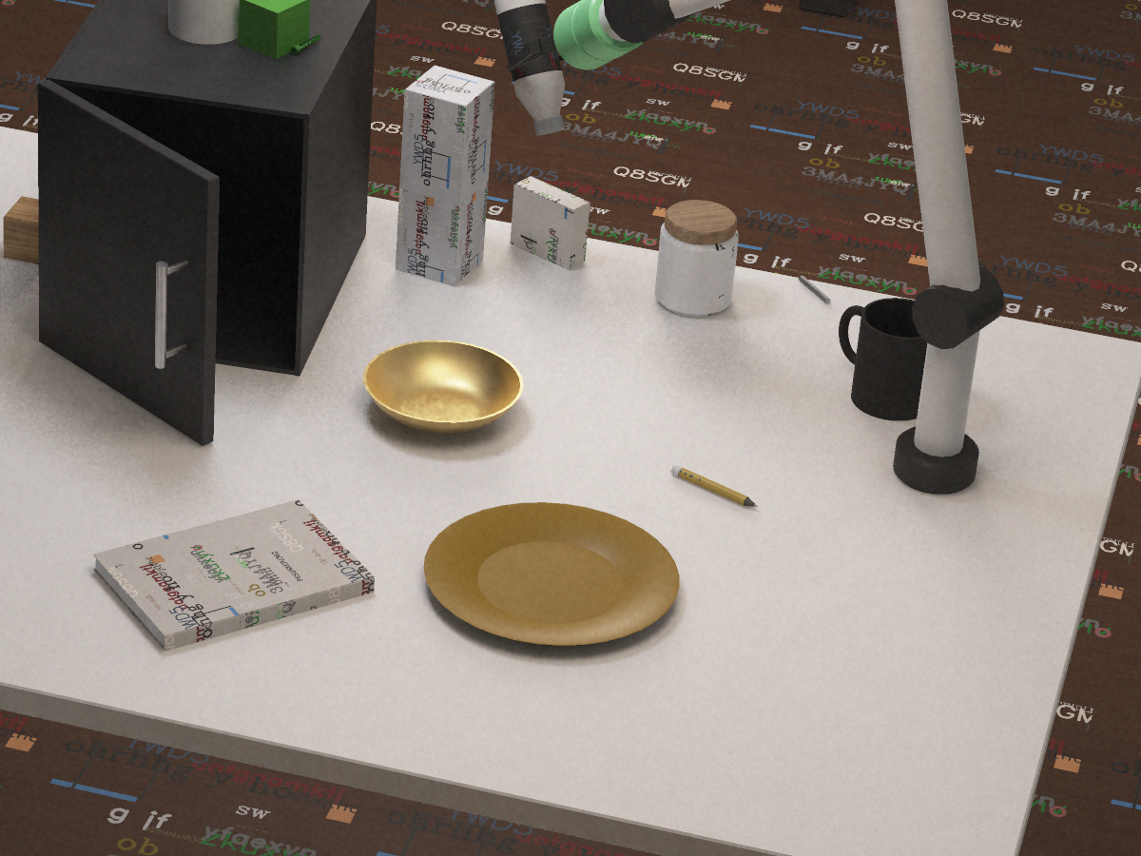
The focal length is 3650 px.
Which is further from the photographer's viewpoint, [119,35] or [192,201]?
[119,35]

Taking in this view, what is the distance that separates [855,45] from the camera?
6.154 m

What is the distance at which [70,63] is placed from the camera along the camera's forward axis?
3.579 metres

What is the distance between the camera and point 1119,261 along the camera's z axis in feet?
18.250

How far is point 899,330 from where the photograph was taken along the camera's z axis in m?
3.718

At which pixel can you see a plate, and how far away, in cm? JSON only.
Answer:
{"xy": [551, 573], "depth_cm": 339.3}

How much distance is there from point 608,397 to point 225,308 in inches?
16.27

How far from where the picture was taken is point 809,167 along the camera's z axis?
5.755m

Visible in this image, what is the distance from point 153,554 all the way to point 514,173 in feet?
7.844

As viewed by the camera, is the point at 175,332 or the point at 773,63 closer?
the point at 175,332

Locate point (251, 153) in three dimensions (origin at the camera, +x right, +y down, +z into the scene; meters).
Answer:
(-0.341, -0.293, 3.906)

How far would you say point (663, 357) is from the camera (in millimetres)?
3757

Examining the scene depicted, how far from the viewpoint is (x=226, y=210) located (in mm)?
3947

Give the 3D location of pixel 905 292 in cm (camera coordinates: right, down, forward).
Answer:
(49.8, -20.1, 543.0)

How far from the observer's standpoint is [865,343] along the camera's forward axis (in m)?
3.659

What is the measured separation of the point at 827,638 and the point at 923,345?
0.423 metres

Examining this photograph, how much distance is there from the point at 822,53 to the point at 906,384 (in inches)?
99.45

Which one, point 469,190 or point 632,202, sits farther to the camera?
point 632,202
